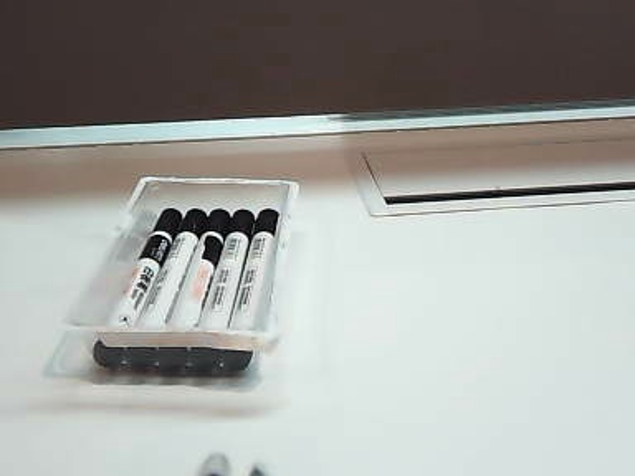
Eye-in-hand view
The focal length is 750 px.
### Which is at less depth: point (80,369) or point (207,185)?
point (80,369)

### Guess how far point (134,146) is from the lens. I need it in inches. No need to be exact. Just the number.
24

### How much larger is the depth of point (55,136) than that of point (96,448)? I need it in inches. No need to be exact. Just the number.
11

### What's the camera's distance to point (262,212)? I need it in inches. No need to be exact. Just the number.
19

